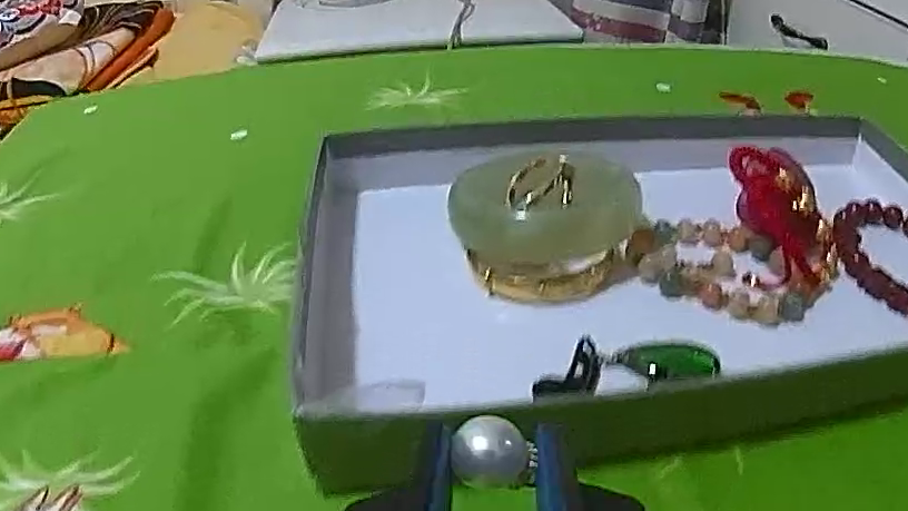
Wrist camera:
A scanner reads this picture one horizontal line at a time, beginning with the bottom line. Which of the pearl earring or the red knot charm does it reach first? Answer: The pearl earring
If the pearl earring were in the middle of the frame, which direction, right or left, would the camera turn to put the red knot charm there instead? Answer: Right
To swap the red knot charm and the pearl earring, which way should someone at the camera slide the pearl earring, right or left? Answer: Right
